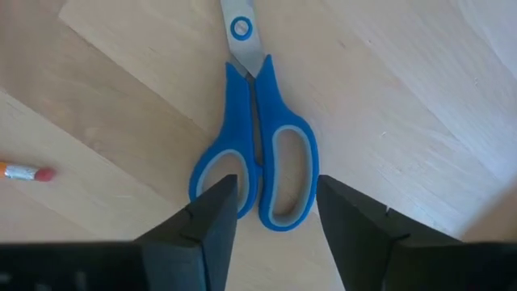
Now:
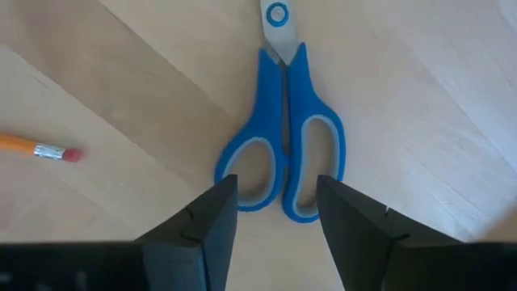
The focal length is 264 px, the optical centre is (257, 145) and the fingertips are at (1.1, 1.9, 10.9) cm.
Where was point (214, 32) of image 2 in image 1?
[180, 48]
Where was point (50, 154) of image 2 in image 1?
[21, 175]
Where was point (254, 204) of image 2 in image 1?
[237, 212]
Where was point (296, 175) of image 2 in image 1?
[269, 186]
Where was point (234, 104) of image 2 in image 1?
[205, 117]
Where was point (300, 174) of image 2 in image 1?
[273, 184]
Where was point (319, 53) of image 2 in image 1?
[286, 64]
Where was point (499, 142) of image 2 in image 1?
[470, 143]
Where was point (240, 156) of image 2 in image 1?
[213, 168]
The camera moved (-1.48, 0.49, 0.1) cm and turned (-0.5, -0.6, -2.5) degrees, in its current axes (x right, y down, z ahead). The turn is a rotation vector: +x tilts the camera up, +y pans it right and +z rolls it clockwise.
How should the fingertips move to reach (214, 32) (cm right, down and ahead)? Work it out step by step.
In image 1: (180, 48)
Lens distortion: small
With the camera's turn undone = (180, 48) rotated by (0.5, 0.6, 2.5) degrees = (187, 42)
Disparity in x = 187 − 214 = -27 px
Pixels from centre = 187 − 257 = -70 px
Depth = (focal length × move right − pixels from centre × move ahead) / disparity = (264 × (-1.48) − (-70) × 0.1) / (-27) = (-390.72 − (-7)) / (-27) = -383.72 / (-27) = 14.2 cm
Right of the camera = (x − centre x) × depth / focal length = (214 − 257) × 14.2 / 264 = -2.3 cm
Down from the camera = (y − centre y) × depth / focal length = (32 − 145) × 14.2 / 264 = -6.1 cm
From the fingertips = (right, down, depth) − fingertips = (-2.3, -6.1, 14.2) − (1.1, 1.9, 10.9) = (-3.4, -8.0, 3.3) cm
Between the fingers? no
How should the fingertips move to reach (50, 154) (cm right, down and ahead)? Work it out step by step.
In image 1: (21, 175)
Lens distortion: small
With the camera's turn undone = (21, 175) rotated by (0.5, 0.6, 2.5) degrees = (25, 162)
Disparity in x = 25 − 50 = -25 px
Pixels from centre = 25 − 257 = -232 px
Depth = (focal length × move right − pixels from centre × move ahead) / disparity = (264 × (-1.48) − (-232) × 0.1) / (-25) = (-390.72 − (-23.2)) / (-25) = -367.52 / (-25) = 14.7 cm
Right of the camera ≈ -11.7 cm
Down from the camera ≈ 0.5 cm
From the fingertips = (right, down, depth) − fingertips = (-11.7, 0.5, 14.7) − (1.1, 1.9, 10.9) = (-12.8, -1.4, 3.8) cm
Between the fingers? no
